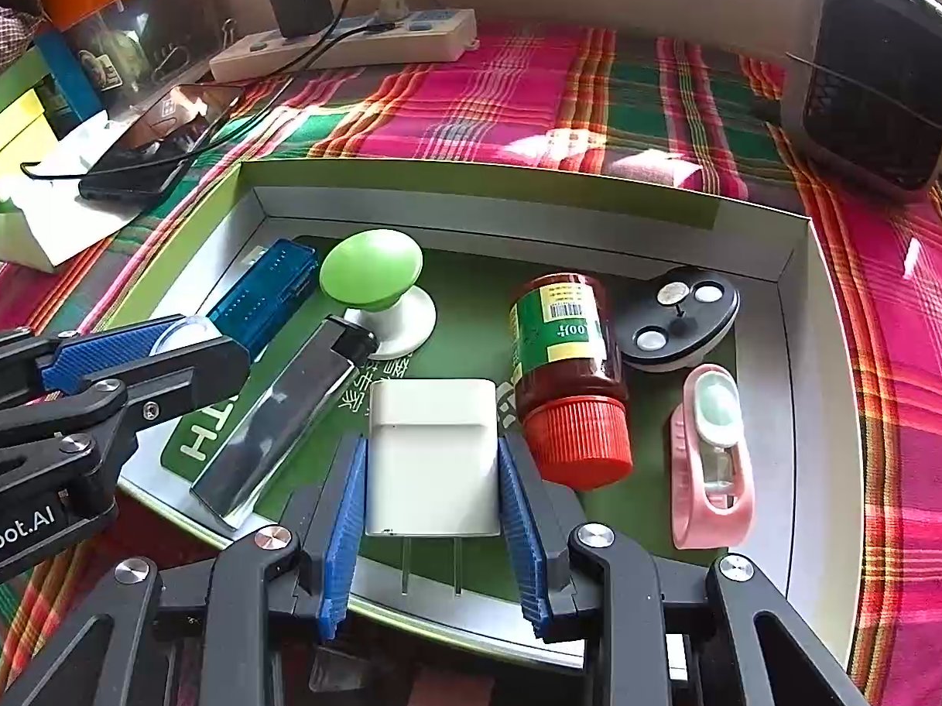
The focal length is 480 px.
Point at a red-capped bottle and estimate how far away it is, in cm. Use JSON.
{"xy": [566, 357], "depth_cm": 11.8}
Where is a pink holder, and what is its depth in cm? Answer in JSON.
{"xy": [703, 522], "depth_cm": 9.6}
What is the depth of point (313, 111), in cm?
30.4
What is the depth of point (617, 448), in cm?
10.5
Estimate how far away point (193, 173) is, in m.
0.281
